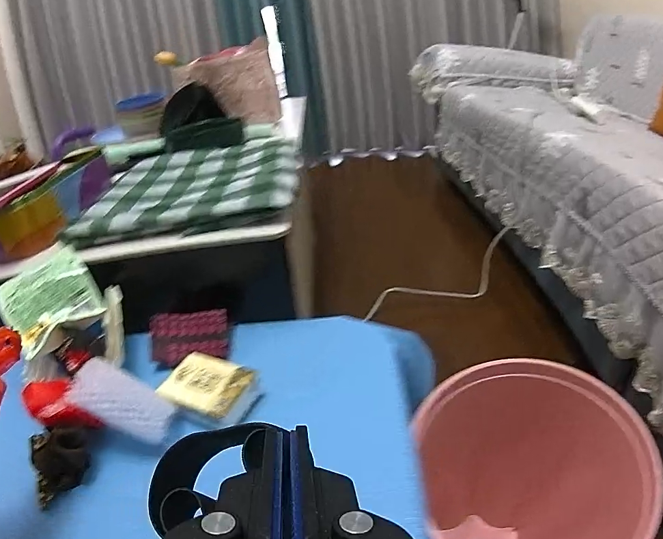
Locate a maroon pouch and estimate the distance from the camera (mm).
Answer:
(188, 336), 380 mm

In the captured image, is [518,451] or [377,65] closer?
[518,451]

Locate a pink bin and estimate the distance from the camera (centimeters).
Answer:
[537, 479], 42.6 centimeters

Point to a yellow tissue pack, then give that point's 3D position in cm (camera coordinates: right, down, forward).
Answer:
[209,384], at (-9.7, 9.1, 31.7)

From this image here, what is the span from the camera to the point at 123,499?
0.815ft

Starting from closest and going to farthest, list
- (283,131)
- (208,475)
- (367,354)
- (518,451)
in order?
(208,475)
(367,354)
(518,451)
(283,131)

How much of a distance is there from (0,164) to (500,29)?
2.245 meters

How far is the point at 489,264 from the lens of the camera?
110.8cm

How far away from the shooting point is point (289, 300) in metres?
0.419

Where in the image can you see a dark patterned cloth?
(59, 460)

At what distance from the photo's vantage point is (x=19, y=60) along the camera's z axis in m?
1.552

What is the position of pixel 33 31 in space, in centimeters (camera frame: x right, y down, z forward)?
(-158.4, -146.0, 164.5)

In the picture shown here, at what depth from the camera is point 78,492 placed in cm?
25.0

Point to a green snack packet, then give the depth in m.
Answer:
(49, 289), 0.343 m

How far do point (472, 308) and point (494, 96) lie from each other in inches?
29.62

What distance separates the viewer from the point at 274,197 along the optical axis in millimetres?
395

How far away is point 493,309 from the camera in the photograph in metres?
0.931

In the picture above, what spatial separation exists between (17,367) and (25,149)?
0.359 meters

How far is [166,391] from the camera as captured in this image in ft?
1.032

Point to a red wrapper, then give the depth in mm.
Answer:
(46,405), 257 mm

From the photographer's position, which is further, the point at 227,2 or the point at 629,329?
the point at 227,2

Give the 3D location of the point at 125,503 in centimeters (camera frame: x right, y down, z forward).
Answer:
(-15.0, 16.8, 24.5)

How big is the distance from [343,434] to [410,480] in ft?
0.211
